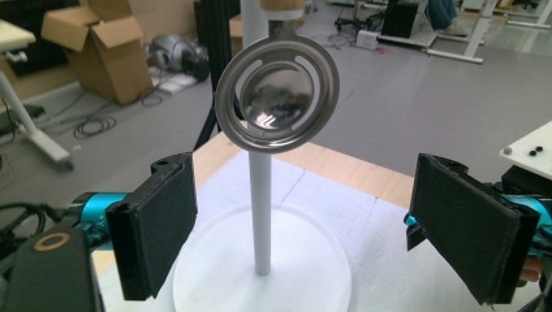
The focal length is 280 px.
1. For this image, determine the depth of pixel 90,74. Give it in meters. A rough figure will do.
1.9 m
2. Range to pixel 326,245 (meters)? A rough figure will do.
0.4 m
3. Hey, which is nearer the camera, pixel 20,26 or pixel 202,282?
pixel 202,282
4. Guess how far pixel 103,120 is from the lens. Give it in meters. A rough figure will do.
1.8 m
